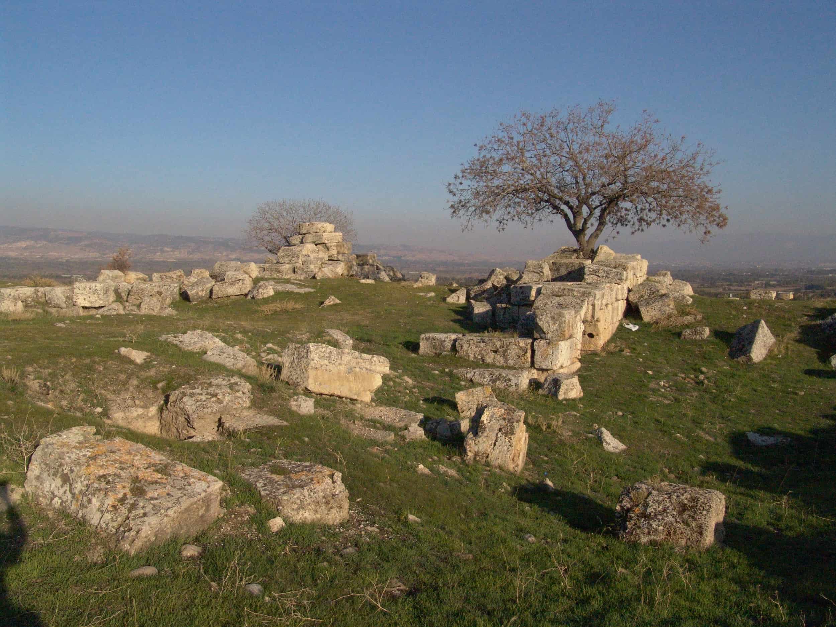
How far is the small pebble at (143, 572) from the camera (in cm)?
392.6
